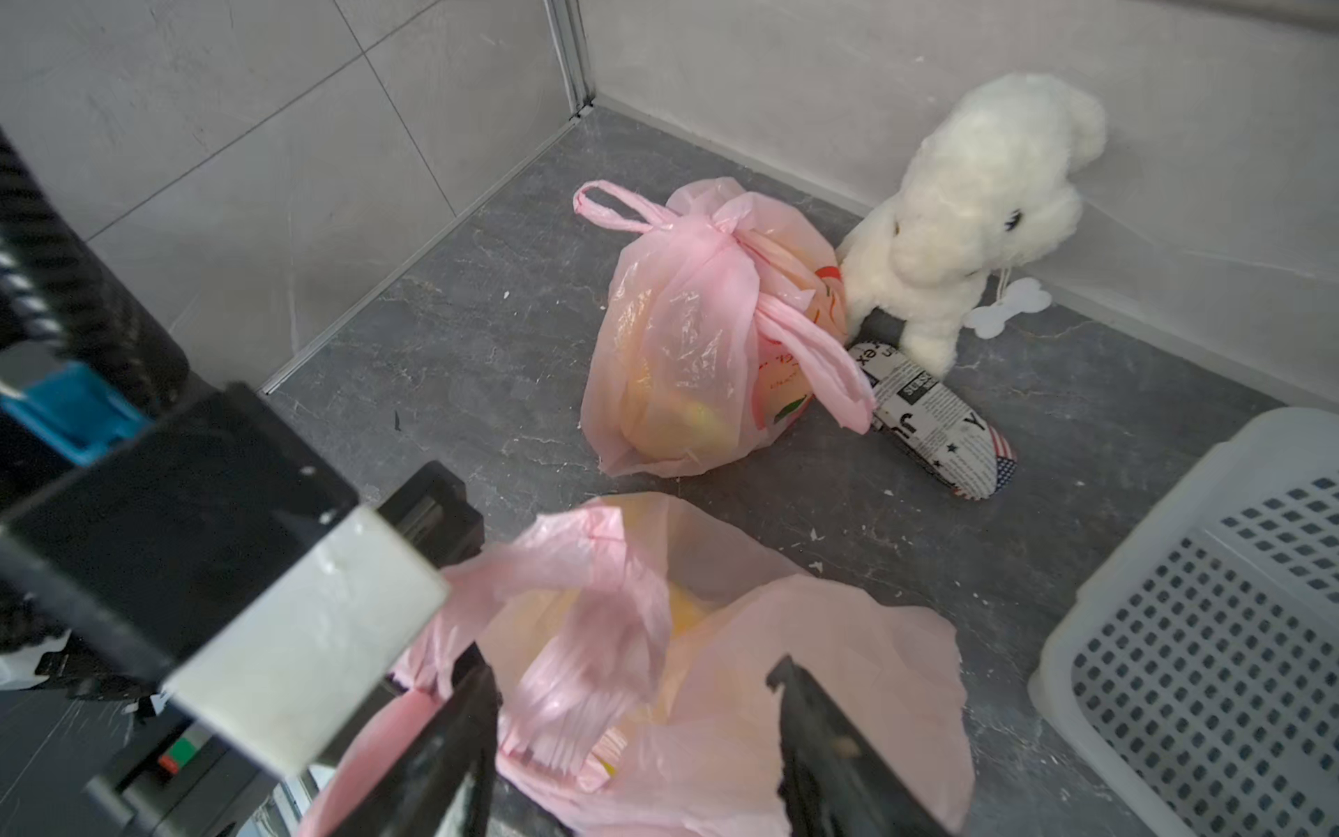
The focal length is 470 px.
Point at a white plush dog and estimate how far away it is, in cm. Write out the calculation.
Location: (983, 210)
Edge pixels: (911, 162), (1024, 263)
Size in the image = √((1024 - 911)² + (263 - 162)²) = 152 px
Physical size ≈ 10.0 cm
Distance = focal length · physical size / size in the image = 470 · 10.0 / 152 = 30.9 cm
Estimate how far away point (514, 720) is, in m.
0.151
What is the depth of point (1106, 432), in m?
0.403
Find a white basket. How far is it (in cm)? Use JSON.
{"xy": [1183, 681], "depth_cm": 32.5}
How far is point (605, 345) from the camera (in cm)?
37.9
